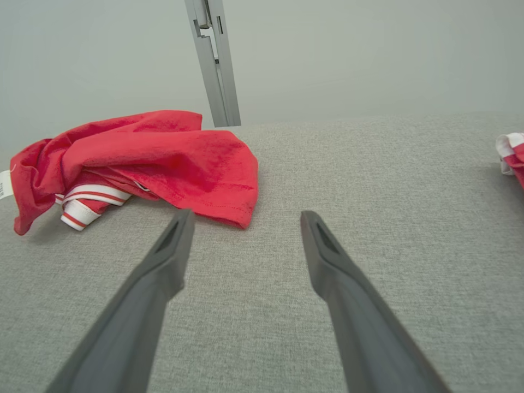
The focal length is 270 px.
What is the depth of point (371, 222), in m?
0.21
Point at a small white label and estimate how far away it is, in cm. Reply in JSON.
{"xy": [1, 184], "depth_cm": 23.3}
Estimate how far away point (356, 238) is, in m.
0.21
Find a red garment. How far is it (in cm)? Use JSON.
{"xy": [149, 150], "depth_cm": 24.9}
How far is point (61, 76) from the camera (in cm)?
73.7
